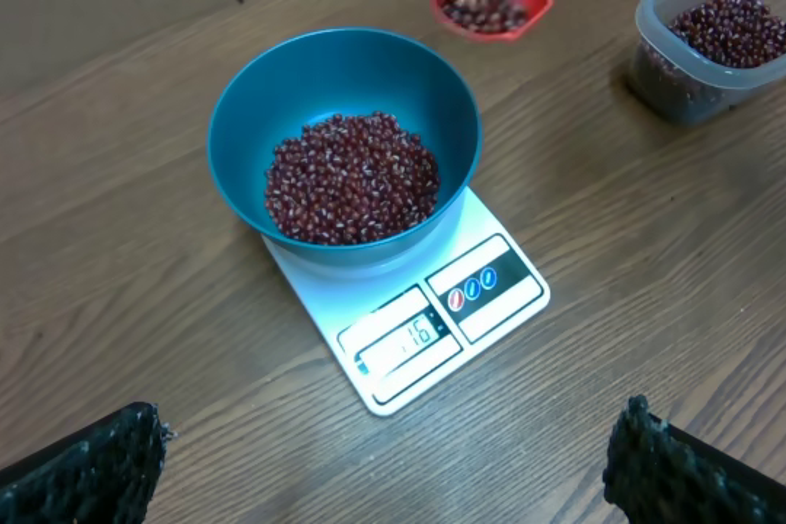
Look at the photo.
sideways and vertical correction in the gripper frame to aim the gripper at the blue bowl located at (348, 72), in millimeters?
32 mm left, 46 mm up.
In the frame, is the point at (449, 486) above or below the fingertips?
Below.
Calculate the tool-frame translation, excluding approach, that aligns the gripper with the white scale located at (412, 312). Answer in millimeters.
14 mm right, 102 mm down.
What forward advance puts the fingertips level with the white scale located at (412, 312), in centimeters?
20.8 cm.
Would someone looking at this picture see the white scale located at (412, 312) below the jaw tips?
No.
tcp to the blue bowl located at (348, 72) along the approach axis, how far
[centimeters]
30.1 cm.
